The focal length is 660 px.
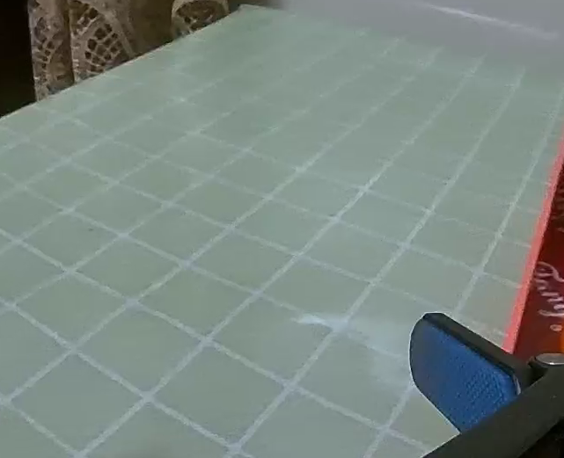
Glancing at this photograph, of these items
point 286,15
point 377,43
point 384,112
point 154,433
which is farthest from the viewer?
point 286,15

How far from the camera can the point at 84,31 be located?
60.8 cm

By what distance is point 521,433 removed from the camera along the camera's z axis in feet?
0.262

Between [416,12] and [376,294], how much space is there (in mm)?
412

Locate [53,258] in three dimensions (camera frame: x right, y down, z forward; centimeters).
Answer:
(-9.9, 1.4, 27.6)

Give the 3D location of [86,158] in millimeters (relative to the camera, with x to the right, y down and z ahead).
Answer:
(-108, -38, 354)

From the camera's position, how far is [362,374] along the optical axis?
0.232m

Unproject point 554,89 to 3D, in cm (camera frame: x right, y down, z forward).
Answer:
(21.6, -10.3, 47.6)

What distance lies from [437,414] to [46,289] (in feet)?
0.529

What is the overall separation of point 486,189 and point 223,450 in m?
0.211

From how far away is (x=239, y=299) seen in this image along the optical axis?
0.866ft

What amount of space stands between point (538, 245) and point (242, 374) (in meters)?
0.110

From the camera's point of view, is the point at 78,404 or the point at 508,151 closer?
the point at 78,404

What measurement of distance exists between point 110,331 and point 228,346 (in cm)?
4.5

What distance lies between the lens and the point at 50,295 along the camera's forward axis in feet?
0.839

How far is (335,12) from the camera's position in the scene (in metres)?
0.646

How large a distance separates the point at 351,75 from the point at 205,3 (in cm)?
23.8

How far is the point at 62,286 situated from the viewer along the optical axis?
26.2cm

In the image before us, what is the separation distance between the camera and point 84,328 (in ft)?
0.794

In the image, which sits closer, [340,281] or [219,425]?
[219,425]

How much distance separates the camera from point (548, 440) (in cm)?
8.1

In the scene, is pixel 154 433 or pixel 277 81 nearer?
pixel 154 433

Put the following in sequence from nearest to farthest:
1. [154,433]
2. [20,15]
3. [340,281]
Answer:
[154,433], [340,281], [20,15]
